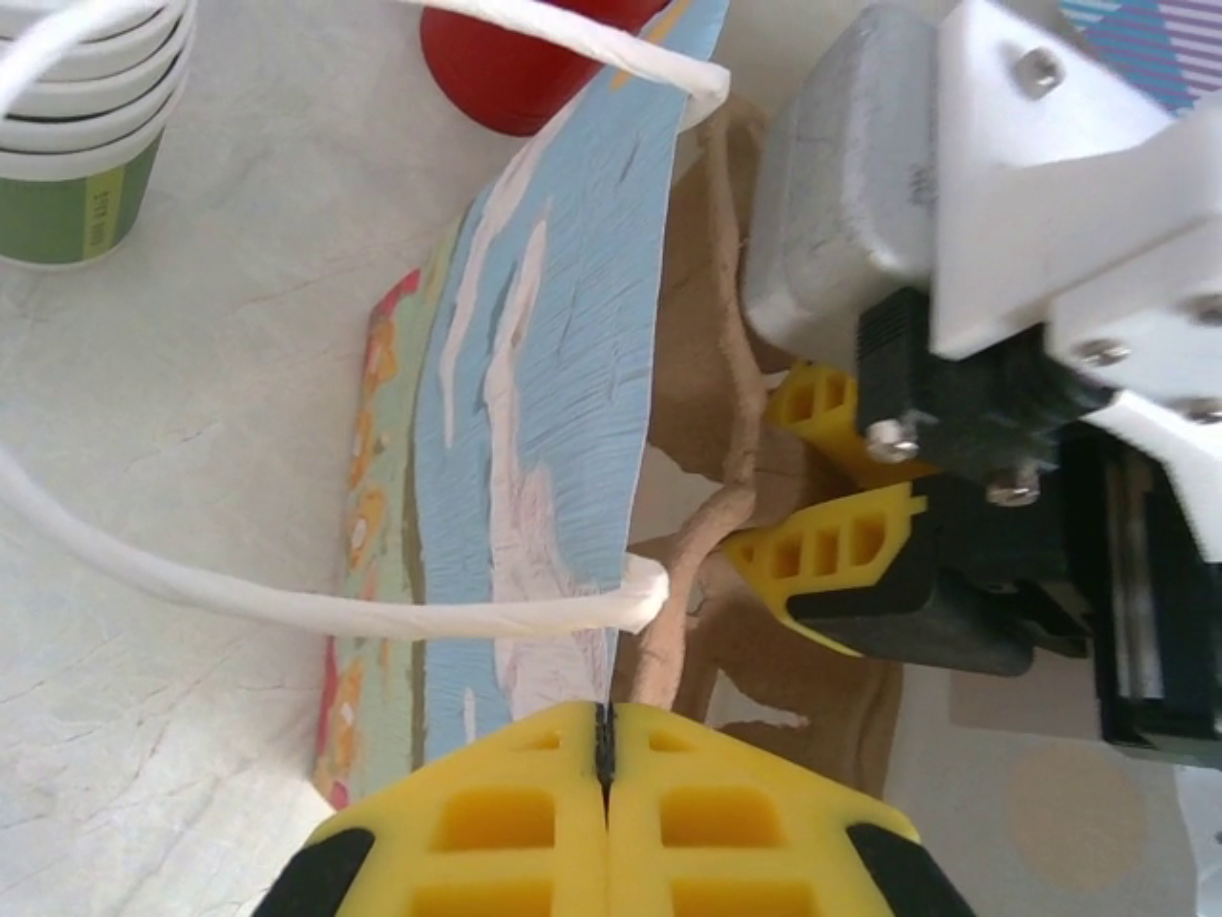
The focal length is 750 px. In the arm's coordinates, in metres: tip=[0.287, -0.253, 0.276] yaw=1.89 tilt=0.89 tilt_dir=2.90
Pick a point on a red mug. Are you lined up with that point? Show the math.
Red mug: pixel (526, 67)
Going straight down, the gripper lands at: (257, 688)
Gap right in the image ≈ 0.082 m
Gap up in the image ≈ 0.291 m
Image right, in the arm's axes = (cos(yaw), sin(yaw)) = (cos(1.89), sin(1.89)) = (-0.314, 0.949)
Image up, in the arm's axes = (-sin(yaw), cos(yaw)) = (-0.949, -0.314)
Move = gap right × image right + gap up × image up = 0.082 × (-0.314, 0.949) + 0.291 × (-0.949, -0.314) = (-0.302, -0.014) m
Goal = tip + move = (0.287, -0.253) + (-0.302, -0.014) = (-0.015, -0.267) m
Distance to move = √((-0.302)² + (-0.014)²) = 0.302 m
Lined up (within 0.02 m)? 0.302 ≥ 0.02, so no
